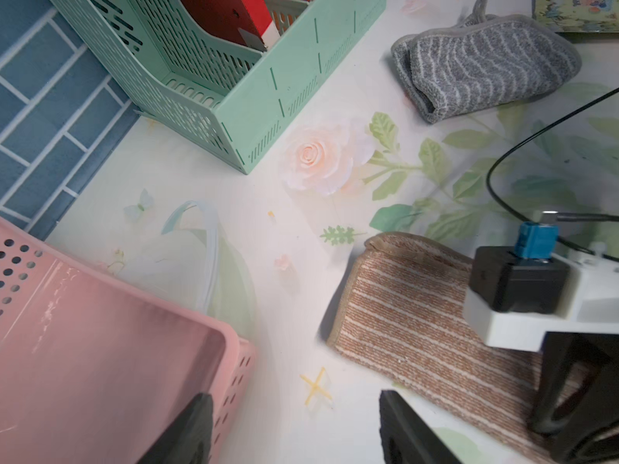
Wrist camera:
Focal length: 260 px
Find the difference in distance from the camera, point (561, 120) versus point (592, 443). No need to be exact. 0.12 metres
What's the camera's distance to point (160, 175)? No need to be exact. 0.35 metres
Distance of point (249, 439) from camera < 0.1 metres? no
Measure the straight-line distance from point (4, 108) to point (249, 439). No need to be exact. 0.43 metres
